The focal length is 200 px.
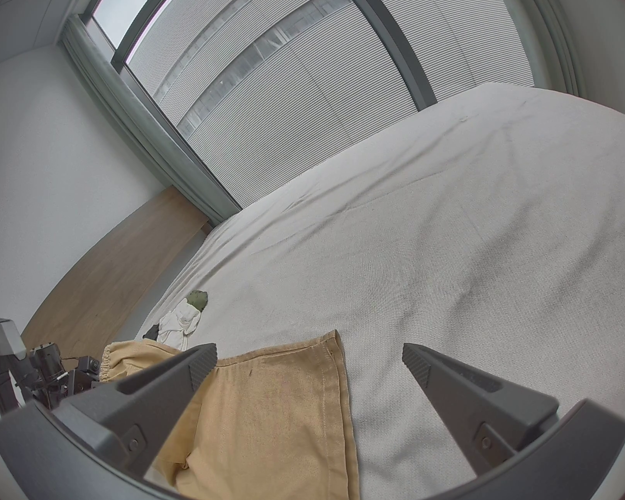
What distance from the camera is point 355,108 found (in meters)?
0.933

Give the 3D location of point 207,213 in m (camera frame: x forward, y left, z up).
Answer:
(1.380, 0.784, 0.270)

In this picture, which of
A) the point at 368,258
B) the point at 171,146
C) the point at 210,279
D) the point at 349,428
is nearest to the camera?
the point at 349,428

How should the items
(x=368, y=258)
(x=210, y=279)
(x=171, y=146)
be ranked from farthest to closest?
(x=171, y=146)
(x=210, y=279)
(x=368, y=258)

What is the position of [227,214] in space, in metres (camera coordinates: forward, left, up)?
(1.384, 0.625, 0.262)

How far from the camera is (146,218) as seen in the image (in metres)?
1.029

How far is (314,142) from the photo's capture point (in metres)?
1.083

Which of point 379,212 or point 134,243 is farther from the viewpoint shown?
point 134,243

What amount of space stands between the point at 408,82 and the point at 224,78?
1035mm

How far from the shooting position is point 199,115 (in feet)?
3.454

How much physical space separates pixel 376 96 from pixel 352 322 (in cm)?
114.7

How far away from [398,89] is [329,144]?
493mm

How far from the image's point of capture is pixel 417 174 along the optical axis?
384mm

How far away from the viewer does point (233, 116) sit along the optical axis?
1.039 meters

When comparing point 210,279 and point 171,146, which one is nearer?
point 210,279

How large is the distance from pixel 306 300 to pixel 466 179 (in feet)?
1.126

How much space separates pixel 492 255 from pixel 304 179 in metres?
0.860

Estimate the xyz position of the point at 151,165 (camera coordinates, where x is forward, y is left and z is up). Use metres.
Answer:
(1.139, 1.178, 0.614)

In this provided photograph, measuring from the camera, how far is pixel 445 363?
6.4 centimetres

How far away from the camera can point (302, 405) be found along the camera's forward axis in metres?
0.184

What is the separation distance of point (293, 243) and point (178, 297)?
0.629 metres

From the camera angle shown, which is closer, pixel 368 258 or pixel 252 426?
pixel 252 426

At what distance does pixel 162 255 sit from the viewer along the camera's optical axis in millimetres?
1047
